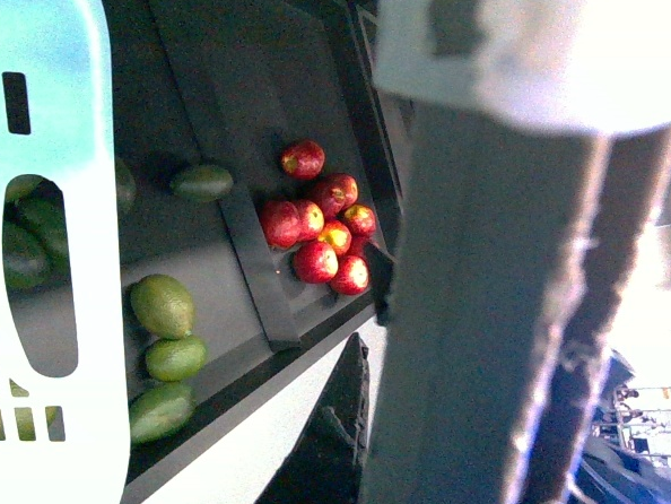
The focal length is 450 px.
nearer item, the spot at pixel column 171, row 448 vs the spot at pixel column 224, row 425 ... The spot at pixel column 171, row 448.
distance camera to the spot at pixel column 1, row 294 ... 197 mm.
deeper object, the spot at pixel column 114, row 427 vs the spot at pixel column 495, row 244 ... The spot at pixel column 114, row 427.
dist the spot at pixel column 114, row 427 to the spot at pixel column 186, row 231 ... 421 mm.
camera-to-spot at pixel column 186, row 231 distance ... 589 mm.
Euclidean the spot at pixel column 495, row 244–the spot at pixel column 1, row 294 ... 225 mm.
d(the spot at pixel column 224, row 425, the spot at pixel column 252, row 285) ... 221 mm.
